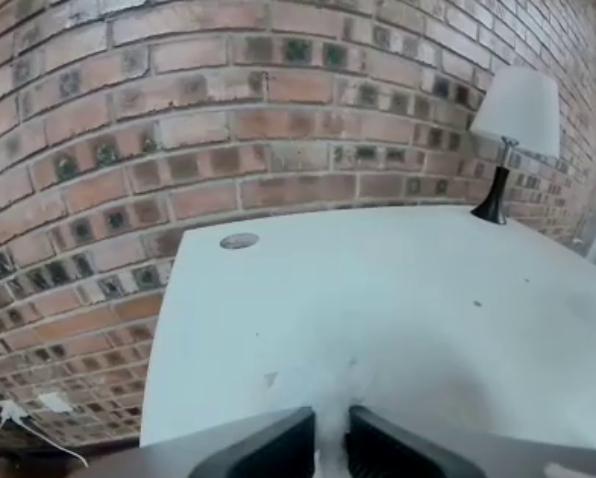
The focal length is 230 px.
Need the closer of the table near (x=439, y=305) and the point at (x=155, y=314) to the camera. The table near (x=439, y=305) is in front.
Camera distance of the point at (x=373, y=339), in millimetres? Roughly 165mm from the viewpoint.
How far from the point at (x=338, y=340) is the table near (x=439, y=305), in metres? Close to 0.115m.
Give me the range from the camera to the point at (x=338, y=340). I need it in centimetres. Its depth is about 16.6cm.
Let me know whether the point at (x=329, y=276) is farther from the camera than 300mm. no
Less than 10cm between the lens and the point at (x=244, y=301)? no
